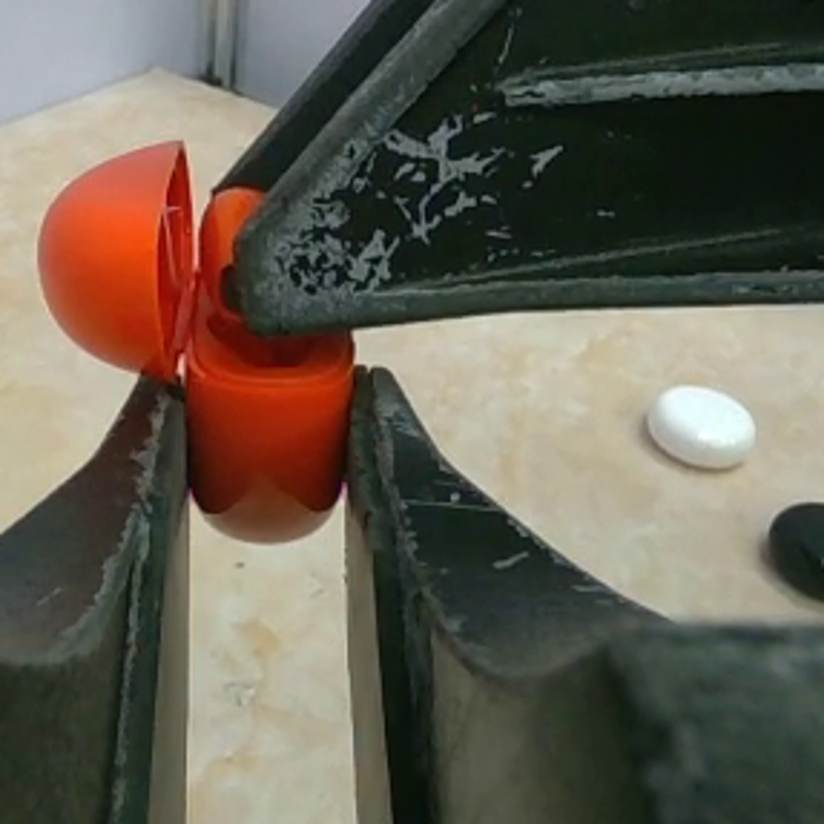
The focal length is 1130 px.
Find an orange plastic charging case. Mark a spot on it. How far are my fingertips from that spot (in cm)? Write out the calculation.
Where the fingertips would meet: at (277, 396), depth ≈ 14.9 cm
Orange plastic charging case: at (130, 294), depth ≈ 12.4 cm
Forward = object depth - fingertip depth = 12.4 - 14.9 = -2.5 cm
Right of the fingertips ≈ -1.6 cm
Down from the fingertips ≈ -1.4 cm
Distance = √(forward² + right² + down²) = √((-2.5)² + (-1.6)² + (-1.4)²) = 3.3 cm
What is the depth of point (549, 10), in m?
0.12
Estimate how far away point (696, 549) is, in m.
0.48
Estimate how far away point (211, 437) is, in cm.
12.8
